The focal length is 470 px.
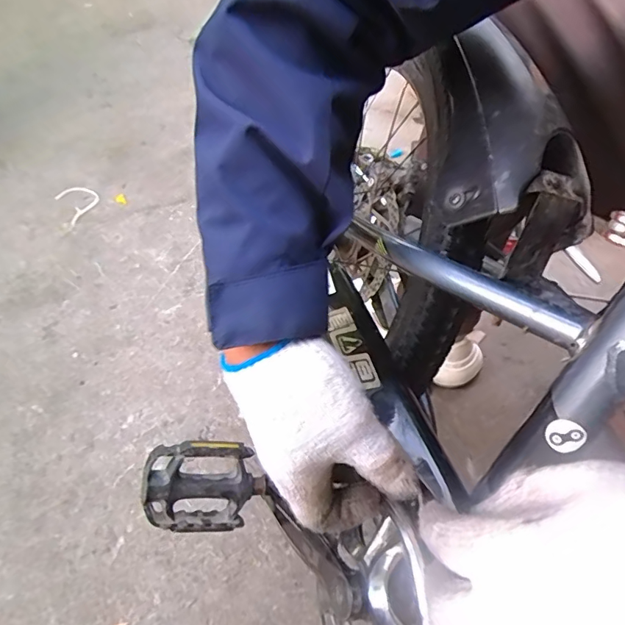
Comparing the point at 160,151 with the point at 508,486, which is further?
the point at 160,151

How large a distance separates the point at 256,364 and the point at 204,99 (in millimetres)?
151

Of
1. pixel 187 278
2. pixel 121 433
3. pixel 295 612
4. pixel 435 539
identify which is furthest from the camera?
pixel 187 278

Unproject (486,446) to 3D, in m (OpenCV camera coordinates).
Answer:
(0.250, 0.193, 0.677)

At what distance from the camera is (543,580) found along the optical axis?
203 millimetres

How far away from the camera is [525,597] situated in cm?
20.5

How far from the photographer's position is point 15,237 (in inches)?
42.97

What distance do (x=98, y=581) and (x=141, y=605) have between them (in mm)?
69

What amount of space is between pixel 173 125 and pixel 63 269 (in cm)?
60.5

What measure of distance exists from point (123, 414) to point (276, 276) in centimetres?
59.9

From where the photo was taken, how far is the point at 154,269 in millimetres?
966

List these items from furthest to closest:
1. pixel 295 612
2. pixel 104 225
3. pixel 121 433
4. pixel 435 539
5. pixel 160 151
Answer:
1. pixel 160 151
2. pixel 104 225
3. pixel 121 433
4. pixel 295 612
5. pixel 435 539

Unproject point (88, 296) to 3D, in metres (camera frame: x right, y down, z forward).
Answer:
(-0.447, -0.032, 0.939)

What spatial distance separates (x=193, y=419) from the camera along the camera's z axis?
0.73 m

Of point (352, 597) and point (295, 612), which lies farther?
point (295, 612)

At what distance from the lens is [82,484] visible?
26.93 inches

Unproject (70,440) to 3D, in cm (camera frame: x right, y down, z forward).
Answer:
(-37.8, 19.9, 73.4)

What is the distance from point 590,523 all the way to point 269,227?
0.20m

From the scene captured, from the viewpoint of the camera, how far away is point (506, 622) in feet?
0.68

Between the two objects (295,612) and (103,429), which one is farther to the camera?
(103,429)

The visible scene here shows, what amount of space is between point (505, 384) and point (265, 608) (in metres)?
0.47

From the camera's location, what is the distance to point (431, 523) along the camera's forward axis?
25.1 centimetres

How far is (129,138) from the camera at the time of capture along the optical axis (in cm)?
131.1
